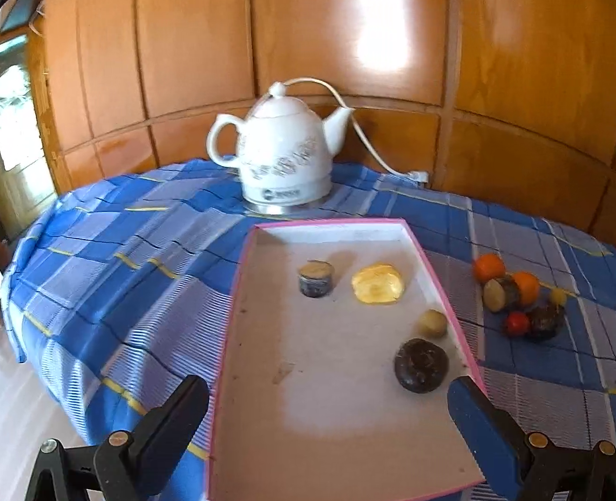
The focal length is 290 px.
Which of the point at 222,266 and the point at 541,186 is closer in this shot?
the point at 222,266

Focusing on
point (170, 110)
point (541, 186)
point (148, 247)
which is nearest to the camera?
point (148, 247)

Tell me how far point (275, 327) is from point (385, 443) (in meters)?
0.141

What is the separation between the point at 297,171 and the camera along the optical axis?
409 millimetres

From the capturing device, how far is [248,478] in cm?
14.4

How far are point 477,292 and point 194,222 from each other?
415mm

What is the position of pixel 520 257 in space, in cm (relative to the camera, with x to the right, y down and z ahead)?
(30.9, -0.2, 33.8)

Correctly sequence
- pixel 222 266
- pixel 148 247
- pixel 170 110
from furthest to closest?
pixel 170 110
pixel 148 247
pixel 222 266

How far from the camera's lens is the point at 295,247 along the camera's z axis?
1.175 feet

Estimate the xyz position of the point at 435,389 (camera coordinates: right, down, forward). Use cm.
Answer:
(9.5, 10.1, 18.0)

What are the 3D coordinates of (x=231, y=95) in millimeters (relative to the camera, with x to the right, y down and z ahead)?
(-179, -366, 583)

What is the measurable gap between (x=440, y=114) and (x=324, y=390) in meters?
0.506

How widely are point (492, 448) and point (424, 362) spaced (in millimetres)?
137

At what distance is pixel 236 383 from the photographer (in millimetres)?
208

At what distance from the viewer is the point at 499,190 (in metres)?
0.475

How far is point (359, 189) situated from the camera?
0.508 meters

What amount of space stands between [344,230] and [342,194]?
0.499ft

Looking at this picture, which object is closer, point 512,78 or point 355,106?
point 512,78

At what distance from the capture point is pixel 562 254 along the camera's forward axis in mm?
339

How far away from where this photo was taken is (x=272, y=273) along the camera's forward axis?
0.320m

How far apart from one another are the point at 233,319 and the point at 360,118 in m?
0.458

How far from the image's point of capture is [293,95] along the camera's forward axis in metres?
0.540
